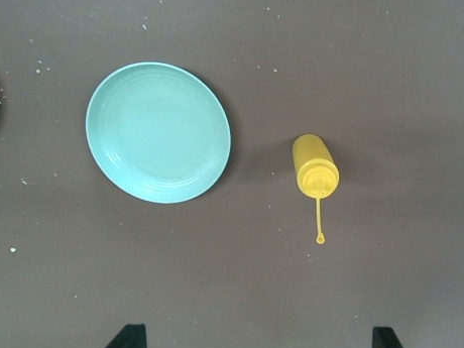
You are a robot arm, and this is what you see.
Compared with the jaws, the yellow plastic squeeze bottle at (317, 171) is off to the right.
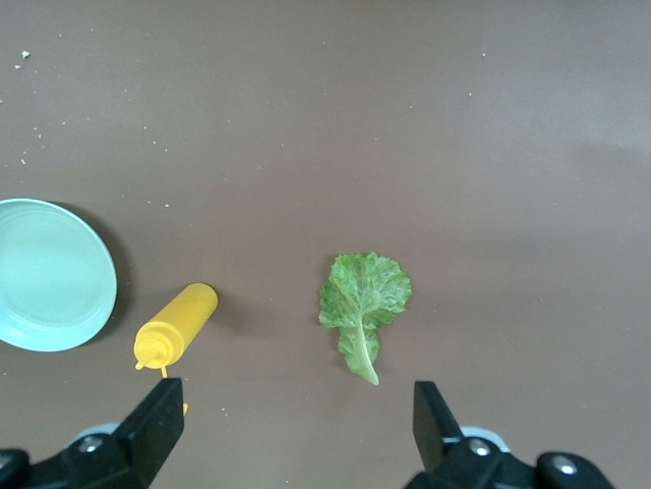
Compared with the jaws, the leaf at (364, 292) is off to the right.
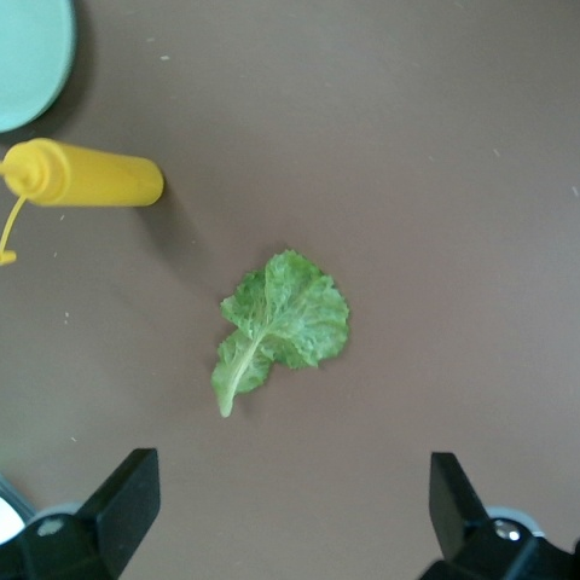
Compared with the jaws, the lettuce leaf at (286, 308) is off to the left.
